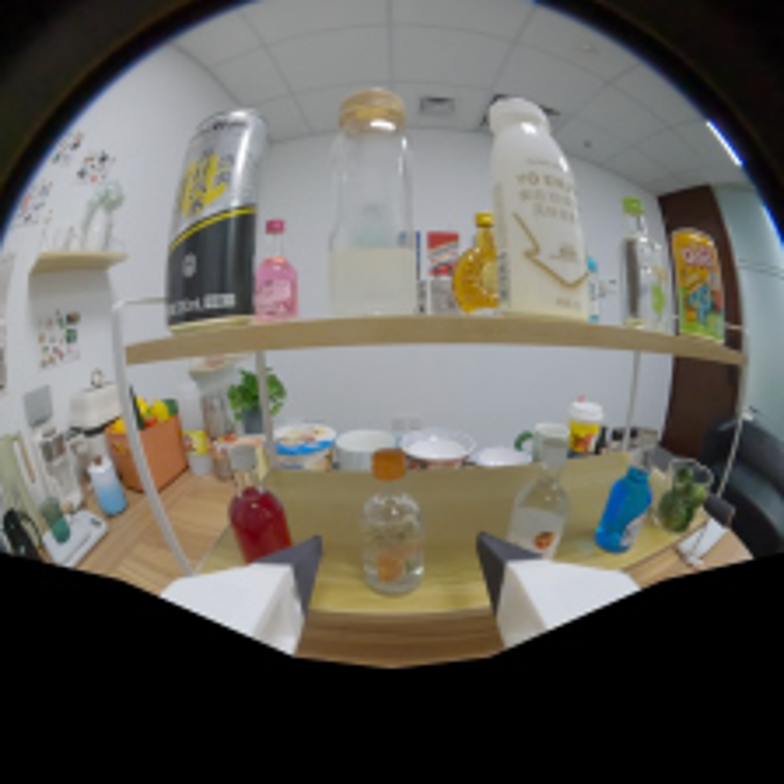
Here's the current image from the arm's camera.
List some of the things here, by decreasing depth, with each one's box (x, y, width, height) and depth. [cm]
green potted plant: [228, 368, 59, 66]; 128.5 cm
yellow glass bottle: [452, 214, 45, 98]; 23.3 cm
pink bottle: [256, 220, 42, 102]; 23.0 cm
blue plastic bottle: [595, 466, 56, 87]; 16.2 cm
red liquid bottle: [228, 444, 62, 120]; 16.1 cm
clear bottle with white cap: [508, 427, 62, 133]; 15.8 cm
clear bottle with orange cap: [360, 448, 64, 147]; 15.6 cm
glass jar with lid: [329, 88, 87, 227]; 13.2 cm
clear bottle with white cap: [490, 98, 98, 224]; 12.0 cm
black and silver can: [168, 108, 98, 224]; 12.0 cm

